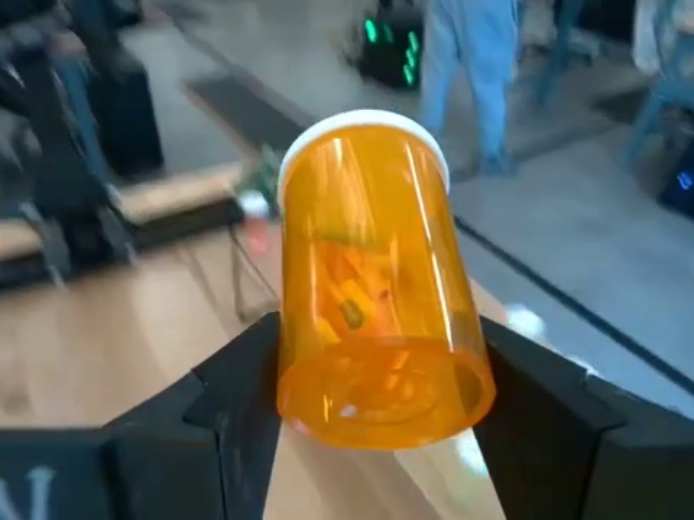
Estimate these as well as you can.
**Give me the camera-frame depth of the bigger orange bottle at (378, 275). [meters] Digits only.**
0.089

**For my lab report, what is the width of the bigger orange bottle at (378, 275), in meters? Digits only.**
0.039

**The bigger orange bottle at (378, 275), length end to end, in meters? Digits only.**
0.080

